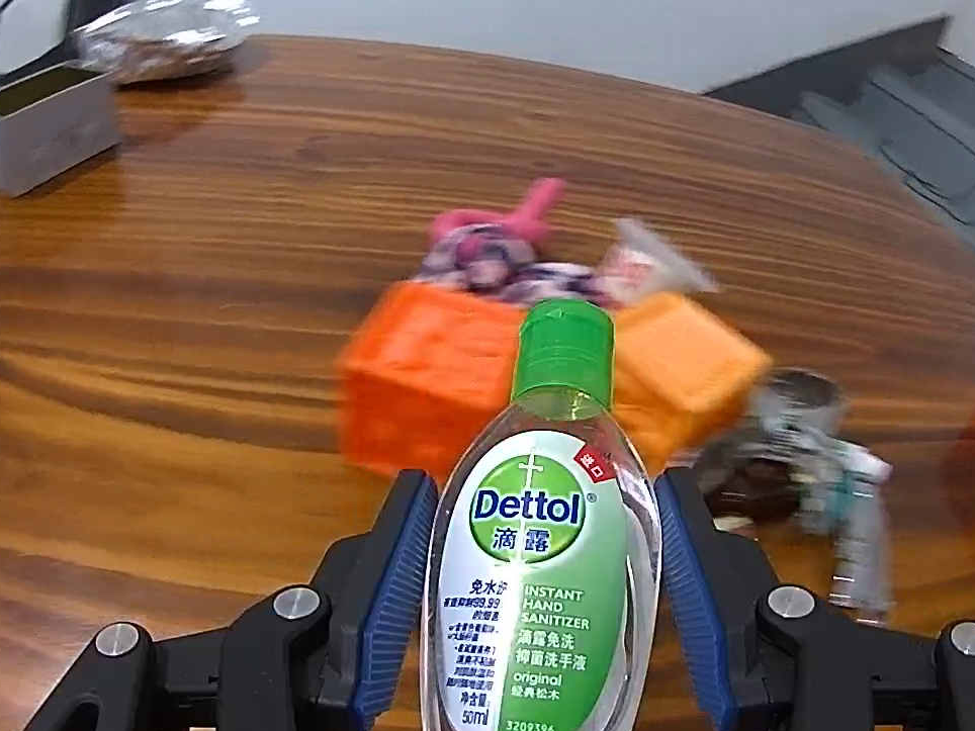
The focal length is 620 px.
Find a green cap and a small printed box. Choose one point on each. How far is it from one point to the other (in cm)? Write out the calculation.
Green cap: at (565, 339), depth ~ 13.4 cm
Small printed box: at (42, 124), depth ~ 30.5 cm
Offset across the image ~ 37.1 cm
Depth offset = 30.5 - 13.4 = 17.1 cm
Straight-line distance = sqrt(offset across the image**2 + depth offset**2) = sqrt(37.1**2 + 17.1**2) = 40.9 cm
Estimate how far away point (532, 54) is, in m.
1.782
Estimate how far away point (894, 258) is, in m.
0.492
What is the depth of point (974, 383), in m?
0.360
